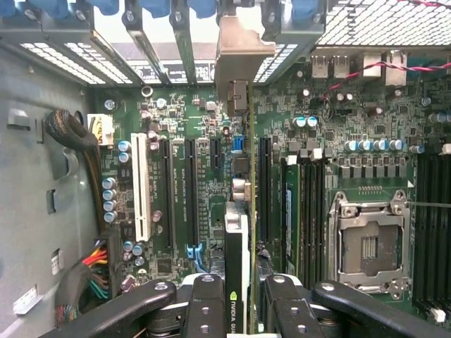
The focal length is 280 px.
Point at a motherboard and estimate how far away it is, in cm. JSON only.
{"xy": [183, 141], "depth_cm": 23.0}
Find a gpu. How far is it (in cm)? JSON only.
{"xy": [237, 232], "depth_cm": 12.5}
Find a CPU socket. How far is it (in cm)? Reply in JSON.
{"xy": [367, 247], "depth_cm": 24.7}
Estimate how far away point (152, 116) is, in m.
0.227
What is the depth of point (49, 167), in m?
0.169
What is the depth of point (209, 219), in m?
0.238
